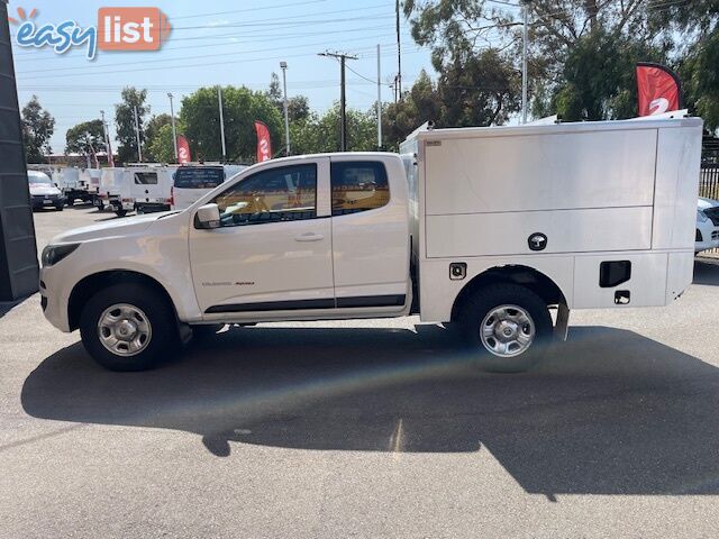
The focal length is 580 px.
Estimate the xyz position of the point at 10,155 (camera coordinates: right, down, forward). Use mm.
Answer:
(-5502, -1799, 9164)

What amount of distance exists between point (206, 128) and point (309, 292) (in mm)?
60512

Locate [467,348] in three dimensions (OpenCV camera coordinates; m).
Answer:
(1.02, 0.74, 5.45)

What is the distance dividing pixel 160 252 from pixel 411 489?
126 inches

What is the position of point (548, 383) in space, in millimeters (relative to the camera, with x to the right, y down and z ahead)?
(1683, 1014, 5164)

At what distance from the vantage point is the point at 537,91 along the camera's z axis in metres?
31.4

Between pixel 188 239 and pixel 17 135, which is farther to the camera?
pixel 17 135

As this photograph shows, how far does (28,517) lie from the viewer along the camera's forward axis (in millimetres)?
3262

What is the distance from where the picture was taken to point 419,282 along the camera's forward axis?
532 centimetres

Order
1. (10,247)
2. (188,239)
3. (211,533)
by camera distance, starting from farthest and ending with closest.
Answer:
(10,247), (188,239), (211,533)

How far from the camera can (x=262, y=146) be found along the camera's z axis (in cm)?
3394

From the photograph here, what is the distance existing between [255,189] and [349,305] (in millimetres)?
1396

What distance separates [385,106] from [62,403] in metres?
42.4

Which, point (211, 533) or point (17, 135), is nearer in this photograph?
point (211, 533)

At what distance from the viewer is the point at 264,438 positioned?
418cm

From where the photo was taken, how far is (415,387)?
5.08 metres

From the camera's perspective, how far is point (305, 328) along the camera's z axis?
7.09 meters

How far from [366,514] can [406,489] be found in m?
0.35

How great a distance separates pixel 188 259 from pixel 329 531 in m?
3.06

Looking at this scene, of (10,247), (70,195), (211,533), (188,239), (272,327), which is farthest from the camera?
(70,195)

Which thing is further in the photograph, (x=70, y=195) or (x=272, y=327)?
(x=70, y=195)

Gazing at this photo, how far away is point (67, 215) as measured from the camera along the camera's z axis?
85.8ft

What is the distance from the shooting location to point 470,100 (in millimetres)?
34656
